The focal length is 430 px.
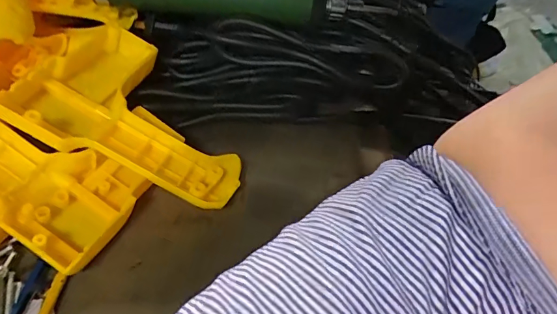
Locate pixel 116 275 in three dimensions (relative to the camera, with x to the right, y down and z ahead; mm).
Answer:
(-98, 72, 260)

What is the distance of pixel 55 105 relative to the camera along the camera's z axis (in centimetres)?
29.1

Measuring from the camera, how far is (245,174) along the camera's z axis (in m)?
0.31

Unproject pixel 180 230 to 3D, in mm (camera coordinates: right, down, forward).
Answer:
(-65, 48, 283)

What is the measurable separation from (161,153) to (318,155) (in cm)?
11.4

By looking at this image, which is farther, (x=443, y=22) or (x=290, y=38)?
(x=443, y=22)

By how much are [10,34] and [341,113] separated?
0.796 feet

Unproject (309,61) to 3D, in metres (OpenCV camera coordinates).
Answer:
(0.024, -0.074, 0.334)

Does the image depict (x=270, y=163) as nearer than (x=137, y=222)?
No

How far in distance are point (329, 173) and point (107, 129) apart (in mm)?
157

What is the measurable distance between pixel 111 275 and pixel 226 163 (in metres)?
0.10

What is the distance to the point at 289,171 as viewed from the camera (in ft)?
1.03

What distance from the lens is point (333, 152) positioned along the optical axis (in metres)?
0.33

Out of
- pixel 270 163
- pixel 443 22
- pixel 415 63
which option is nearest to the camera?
pixel 270 163

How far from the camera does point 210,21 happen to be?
1.073 ft

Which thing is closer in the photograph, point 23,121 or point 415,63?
point 23,121

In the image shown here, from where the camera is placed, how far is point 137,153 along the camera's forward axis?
0.28 meters

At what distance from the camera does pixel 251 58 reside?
1.104 feet

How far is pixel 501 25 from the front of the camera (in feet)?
6.45

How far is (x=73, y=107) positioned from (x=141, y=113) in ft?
0.14

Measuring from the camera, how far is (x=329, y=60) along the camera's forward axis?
335mm

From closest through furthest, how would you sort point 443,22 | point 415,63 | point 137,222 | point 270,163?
point 137,222 < point 270,163 < point 415,63 < point 443,22

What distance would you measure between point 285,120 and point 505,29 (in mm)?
2035
